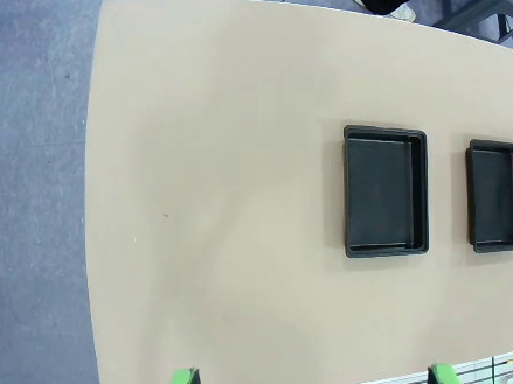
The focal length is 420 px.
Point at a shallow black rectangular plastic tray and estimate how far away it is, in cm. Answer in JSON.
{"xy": [386, 159], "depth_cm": 63.5}
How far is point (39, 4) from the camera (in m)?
1.132
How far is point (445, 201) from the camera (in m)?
0.673
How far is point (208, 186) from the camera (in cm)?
55.7
